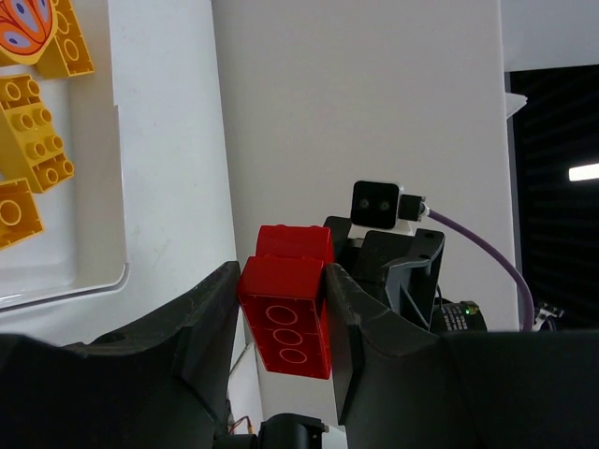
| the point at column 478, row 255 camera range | 71 cm. |
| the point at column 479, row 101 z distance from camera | 69 cm. |
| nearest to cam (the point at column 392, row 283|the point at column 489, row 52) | The point at column 392, row 283. |
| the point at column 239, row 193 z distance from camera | 74 cm. |
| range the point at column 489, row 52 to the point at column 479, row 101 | 9 cm. |
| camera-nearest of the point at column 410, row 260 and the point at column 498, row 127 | The point at column 410, row 260. |
